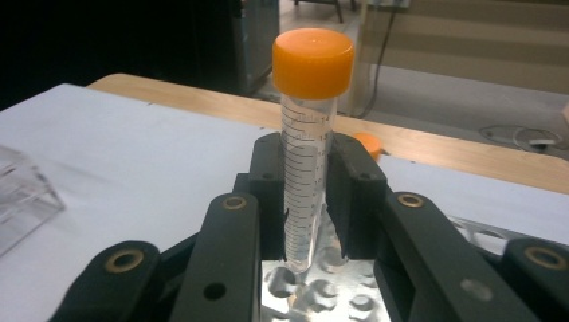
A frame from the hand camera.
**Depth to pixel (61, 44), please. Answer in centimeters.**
104.6

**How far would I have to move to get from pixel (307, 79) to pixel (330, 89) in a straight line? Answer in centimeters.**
0.7

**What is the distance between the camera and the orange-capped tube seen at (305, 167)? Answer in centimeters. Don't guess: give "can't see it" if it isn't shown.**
8.9

